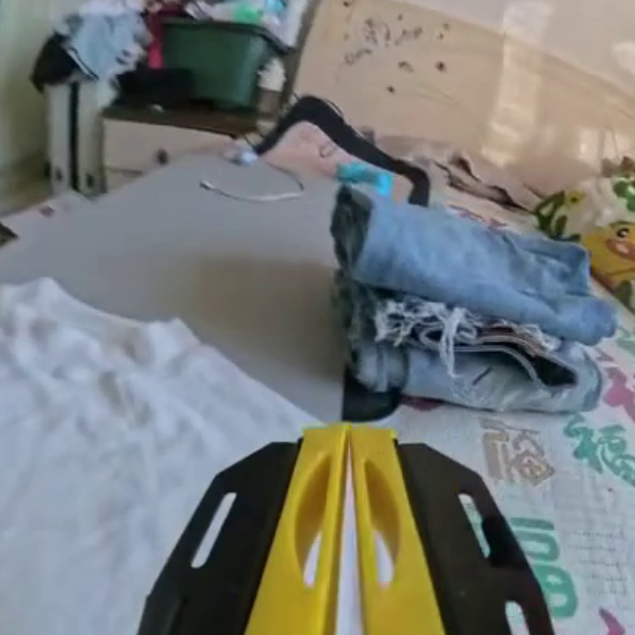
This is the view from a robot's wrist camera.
Check which of point (144, 336) and point (206, 138) is farther from the camera. Answer in a sentence.
Point (206, 138) is farther.
Check which of point (110, 355) and point (72, 171) is farther from the camera. Answer in a sentence.
Point (72, 171) is farther.
Check which of point (623, 304) and point (163, 361) is farther from the camera. Answer in a sentence.
Point (623, 304) is farther.
Can you tell how far point (561, 239) is from the camera, in cm? Tell me briefly.
Close to 135.5 centimetres.
